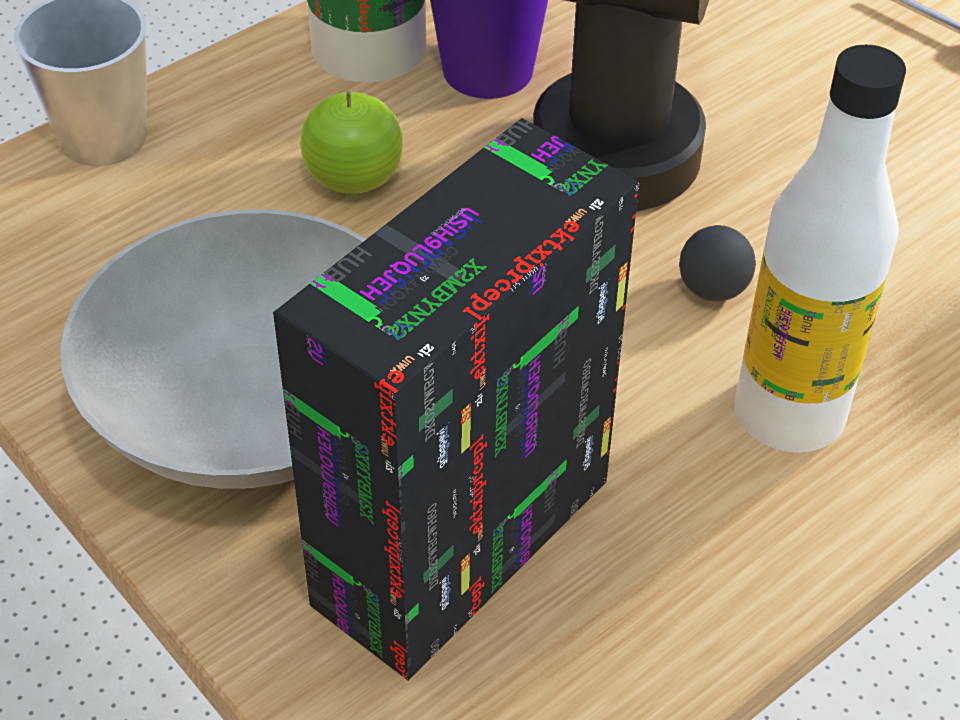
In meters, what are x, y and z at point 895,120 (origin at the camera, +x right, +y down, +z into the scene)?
(0.263, -0.152, 1.039)

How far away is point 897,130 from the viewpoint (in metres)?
1.033

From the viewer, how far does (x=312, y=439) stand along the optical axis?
0.683 m

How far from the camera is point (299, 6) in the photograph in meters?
1.112

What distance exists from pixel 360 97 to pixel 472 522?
0.331 metres

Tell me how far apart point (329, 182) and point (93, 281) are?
0.546 feet

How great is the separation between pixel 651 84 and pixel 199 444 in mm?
326

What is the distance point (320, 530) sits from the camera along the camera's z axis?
0.733 meters

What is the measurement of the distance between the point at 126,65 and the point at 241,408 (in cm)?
22.5

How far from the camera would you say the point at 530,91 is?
3.461 feet

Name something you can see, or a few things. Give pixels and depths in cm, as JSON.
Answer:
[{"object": "ball", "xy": [717, 263], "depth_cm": 90.2}, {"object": "cup", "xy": [95, 96], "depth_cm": 95.4}]

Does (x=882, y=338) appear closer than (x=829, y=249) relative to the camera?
No

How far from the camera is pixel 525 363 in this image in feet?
2.270

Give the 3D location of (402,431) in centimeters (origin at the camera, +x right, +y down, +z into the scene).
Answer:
(-3.0, 2.8, 63.3)

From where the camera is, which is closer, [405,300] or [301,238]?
[405,300]

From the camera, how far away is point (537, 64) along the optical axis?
1.073 m

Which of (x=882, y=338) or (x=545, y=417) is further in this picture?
(x=882, y=338)

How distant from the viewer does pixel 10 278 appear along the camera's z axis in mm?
940
